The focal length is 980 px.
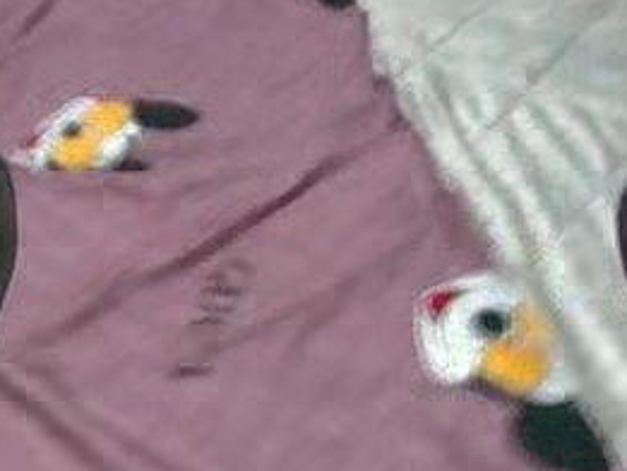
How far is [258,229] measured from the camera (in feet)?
1.959

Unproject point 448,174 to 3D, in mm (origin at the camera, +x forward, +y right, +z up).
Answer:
(674, 91, 43)

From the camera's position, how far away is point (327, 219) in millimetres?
600

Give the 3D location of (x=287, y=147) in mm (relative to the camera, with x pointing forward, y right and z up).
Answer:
(655, -19, 60)

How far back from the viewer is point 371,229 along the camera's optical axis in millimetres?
590

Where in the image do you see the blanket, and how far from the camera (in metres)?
[138, 154], 0.660 metres

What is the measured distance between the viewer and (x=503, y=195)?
25.72 inches

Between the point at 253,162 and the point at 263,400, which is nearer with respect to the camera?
the point at 263,400

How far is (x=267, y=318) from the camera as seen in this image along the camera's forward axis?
0.544 m

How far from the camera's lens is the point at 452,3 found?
2.808ft

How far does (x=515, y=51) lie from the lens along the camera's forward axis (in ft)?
2.587

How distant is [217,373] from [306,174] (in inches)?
6.44

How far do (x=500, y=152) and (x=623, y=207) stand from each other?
59.3 cm

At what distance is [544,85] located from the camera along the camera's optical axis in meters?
0.751

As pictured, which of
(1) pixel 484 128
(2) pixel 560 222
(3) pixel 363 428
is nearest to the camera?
(3) pixel 363 428

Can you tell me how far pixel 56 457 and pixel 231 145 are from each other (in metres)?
0.260

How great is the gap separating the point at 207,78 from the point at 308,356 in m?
0.291

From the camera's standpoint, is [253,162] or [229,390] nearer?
[229,390]
